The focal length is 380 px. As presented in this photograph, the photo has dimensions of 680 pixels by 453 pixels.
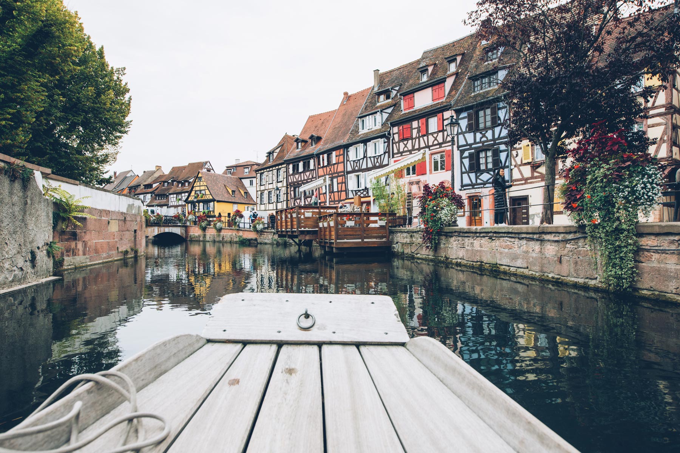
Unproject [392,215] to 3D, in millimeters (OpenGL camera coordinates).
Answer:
(2535, 540, -18328)

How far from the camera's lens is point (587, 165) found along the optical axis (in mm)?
8195

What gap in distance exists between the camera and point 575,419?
2.81 m

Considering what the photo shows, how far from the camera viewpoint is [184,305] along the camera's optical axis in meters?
7.14

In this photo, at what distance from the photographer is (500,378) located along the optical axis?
3.54 meters

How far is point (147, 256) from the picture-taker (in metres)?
21.0

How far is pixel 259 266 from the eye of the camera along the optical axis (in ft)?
48.9

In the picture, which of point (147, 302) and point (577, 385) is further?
point (147, 302)

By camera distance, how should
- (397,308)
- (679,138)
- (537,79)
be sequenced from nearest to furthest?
(397,308) < (537,79) < (679,138)

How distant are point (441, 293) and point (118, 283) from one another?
8.04 metres

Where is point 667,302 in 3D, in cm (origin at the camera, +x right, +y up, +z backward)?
(591, -137, -682)

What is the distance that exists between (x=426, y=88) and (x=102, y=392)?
27.6 m

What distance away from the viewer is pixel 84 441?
1.01 m

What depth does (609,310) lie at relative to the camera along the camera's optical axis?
630 cm

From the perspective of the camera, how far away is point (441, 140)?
24.6 metres

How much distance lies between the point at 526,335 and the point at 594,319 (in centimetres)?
159

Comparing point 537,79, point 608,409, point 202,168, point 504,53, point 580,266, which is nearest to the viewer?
point 608,409

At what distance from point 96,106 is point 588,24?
72.8 feet

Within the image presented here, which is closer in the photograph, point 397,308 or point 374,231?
point 397,308

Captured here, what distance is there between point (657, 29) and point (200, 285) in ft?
43.8

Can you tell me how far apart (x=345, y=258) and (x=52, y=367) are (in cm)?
1383

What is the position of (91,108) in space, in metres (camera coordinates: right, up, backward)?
(-13.17, 6.27, -20.03)

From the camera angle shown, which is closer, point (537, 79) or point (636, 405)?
point (636, 405)
